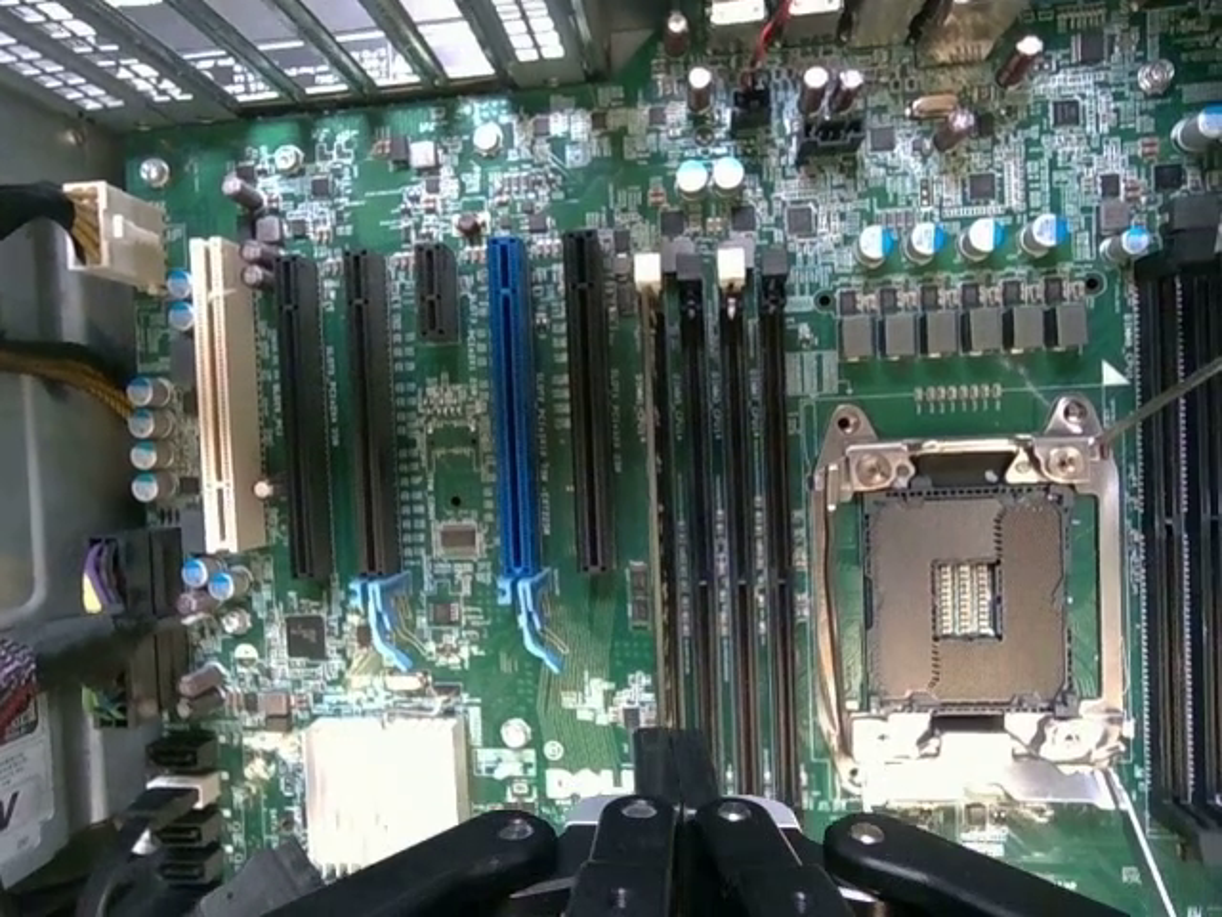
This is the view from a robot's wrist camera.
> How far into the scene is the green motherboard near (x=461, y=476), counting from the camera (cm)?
The depth is 21.2 cm.
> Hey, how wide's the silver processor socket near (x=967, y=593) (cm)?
The silver processor socket near (x=967, y=593): about 7.7 cm.
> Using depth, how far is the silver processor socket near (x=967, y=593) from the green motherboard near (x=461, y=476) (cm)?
Approximately 14.0 cm.
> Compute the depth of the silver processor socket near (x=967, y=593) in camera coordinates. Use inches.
It's roughly 7.7 in from the lens.
